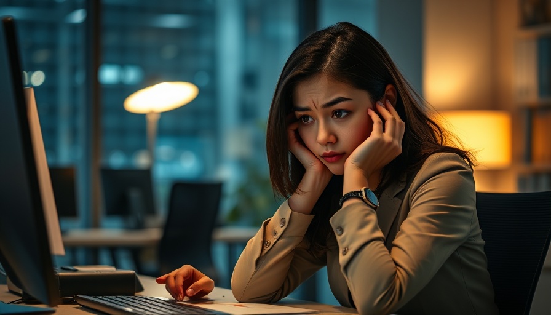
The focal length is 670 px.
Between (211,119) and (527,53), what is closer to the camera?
(527,53)

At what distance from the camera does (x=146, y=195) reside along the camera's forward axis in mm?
4461

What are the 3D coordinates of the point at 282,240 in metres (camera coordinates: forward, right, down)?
(1.47, 0.02, 0.18)

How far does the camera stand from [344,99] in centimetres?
142

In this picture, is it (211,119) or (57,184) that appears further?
(211,119)

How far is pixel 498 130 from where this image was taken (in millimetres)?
3977

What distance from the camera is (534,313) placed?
2.88 metres

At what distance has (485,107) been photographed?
4.57m

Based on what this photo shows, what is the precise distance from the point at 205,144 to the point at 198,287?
12.1ft

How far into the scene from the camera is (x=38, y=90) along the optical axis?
4664 mm

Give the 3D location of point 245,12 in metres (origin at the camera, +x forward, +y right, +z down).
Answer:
(5.17, -0.23, -1.11)

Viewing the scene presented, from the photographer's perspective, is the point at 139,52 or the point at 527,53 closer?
the point at 527,53

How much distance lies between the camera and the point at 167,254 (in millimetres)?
3881

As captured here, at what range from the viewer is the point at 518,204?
1.45 metres

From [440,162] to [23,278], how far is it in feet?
2.68

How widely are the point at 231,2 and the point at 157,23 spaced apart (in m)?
0.60

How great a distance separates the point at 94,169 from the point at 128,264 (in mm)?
734

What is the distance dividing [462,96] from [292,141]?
10.4 feet

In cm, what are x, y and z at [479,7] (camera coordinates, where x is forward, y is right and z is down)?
(453, 137, -101)

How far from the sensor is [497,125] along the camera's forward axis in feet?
13.0

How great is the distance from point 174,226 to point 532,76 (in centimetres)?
236
